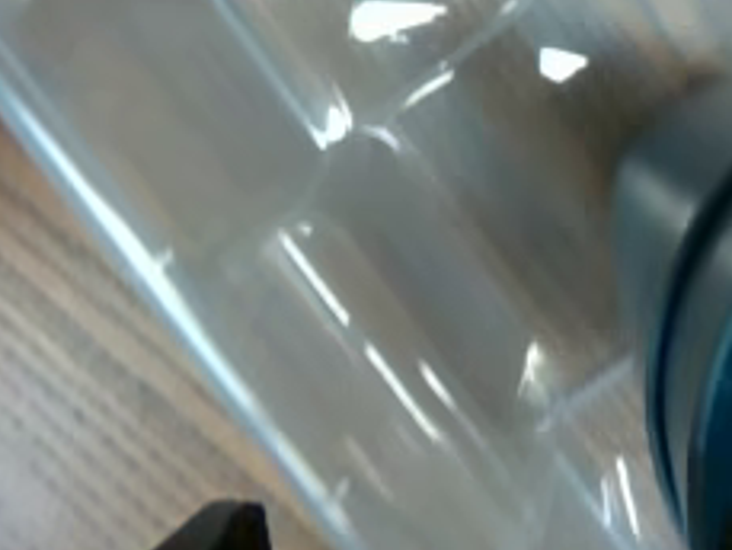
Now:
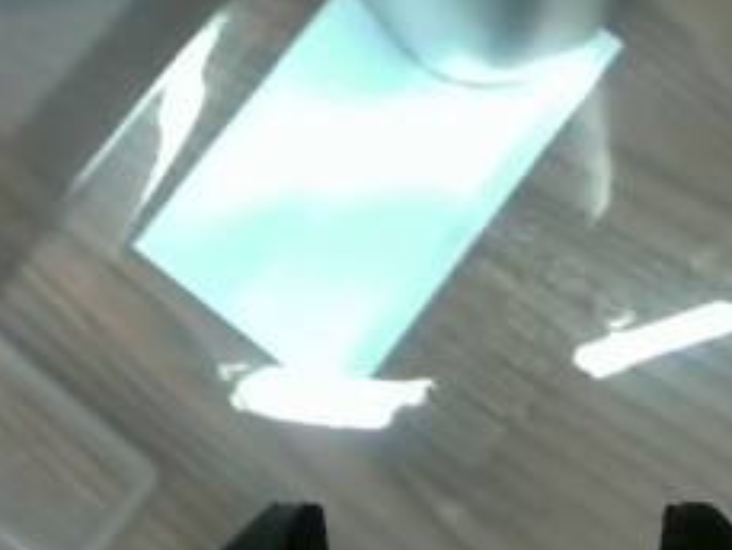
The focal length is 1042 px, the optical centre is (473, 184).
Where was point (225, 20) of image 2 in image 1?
out of view
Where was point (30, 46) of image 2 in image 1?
out of view
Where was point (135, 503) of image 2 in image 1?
[501, 20]
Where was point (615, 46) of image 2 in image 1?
out of view
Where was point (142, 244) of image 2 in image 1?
out of view
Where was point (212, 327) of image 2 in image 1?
out of view
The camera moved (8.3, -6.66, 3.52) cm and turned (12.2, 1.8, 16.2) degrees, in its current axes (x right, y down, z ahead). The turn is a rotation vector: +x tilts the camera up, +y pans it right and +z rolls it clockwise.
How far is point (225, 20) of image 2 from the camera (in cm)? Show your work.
In image 1: out of view, so can't triangulate
Depth ≈ 28.5 cm
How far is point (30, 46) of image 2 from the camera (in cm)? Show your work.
In image 1: out of view, so can't triangulate
Depth ≈ 28.6 cm
